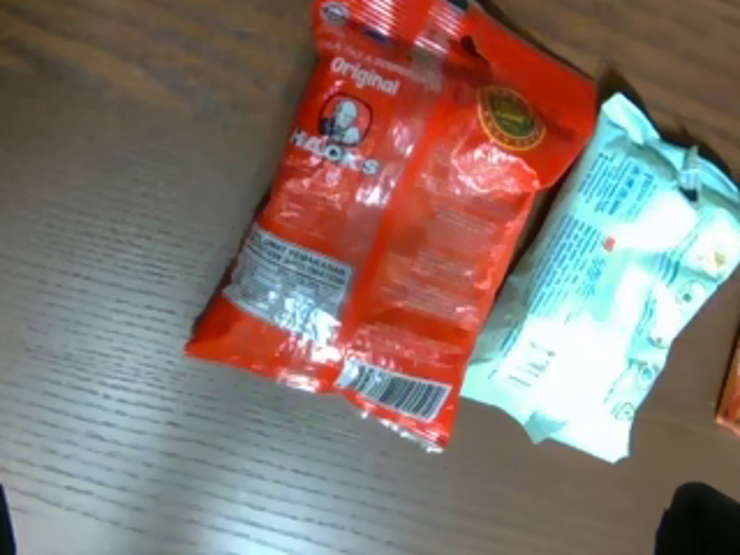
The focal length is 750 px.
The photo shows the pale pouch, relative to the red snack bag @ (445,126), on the right.
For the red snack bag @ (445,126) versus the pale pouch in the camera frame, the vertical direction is up.
